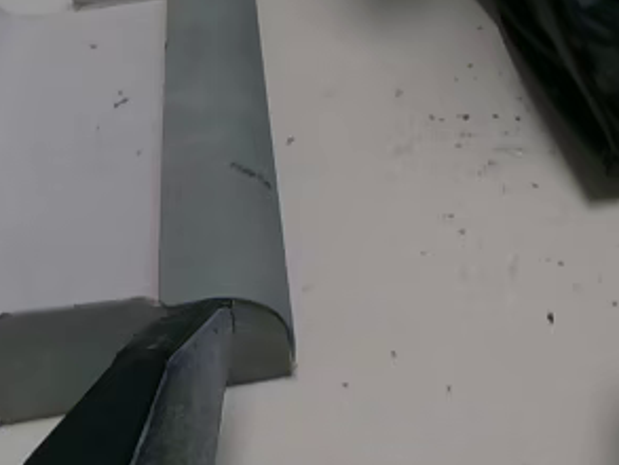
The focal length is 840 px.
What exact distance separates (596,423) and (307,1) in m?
0.160

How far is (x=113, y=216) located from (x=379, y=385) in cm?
7.9

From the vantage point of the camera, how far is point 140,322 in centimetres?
14.6

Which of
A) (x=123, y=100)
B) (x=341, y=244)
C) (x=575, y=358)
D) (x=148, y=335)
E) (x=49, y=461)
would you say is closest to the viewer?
(x=49, y=461)

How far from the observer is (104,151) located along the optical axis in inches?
8.34

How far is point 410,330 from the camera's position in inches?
6.28

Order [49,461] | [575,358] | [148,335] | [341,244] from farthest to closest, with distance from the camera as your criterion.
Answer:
[341,244] > [575,358] > [148,335] > [49,461]

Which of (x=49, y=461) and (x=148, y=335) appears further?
(x=148, y=335)

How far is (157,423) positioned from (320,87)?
0.141 metres

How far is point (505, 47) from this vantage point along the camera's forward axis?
0.220 m

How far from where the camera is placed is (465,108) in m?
0.205

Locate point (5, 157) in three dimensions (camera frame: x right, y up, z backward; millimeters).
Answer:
(-76, 19, -215)

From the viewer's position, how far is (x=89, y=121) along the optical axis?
8.71 inches

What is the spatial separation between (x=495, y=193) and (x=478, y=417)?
5.7 centimetres

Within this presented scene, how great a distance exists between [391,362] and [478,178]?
0.176ft

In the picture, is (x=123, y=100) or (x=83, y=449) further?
(x=123, y=100)

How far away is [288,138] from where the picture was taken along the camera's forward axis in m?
0.206

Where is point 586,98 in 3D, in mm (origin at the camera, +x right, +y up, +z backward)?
(61, 29, -175)

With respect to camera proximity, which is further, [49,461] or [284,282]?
[284,282]

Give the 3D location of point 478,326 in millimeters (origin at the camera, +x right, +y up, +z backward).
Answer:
(33, -18, -157)

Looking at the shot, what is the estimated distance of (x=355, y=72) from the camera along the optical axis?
22.2cm

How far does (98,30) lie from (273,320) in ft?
0.459

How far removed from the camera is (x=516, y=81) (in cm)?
20.9
